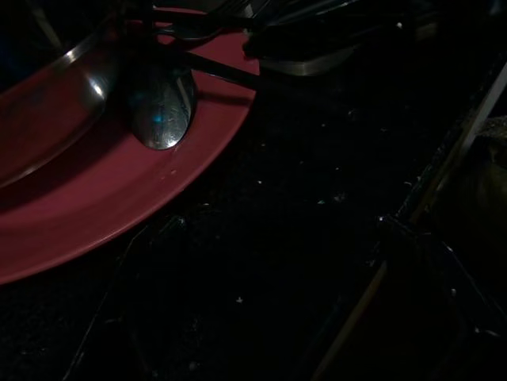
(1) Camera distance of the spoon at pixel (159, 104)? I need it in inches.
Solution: Around 6.4in.
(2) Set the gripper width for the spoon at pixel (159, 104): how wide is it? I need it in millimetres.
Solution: Somewhere near 37mm.
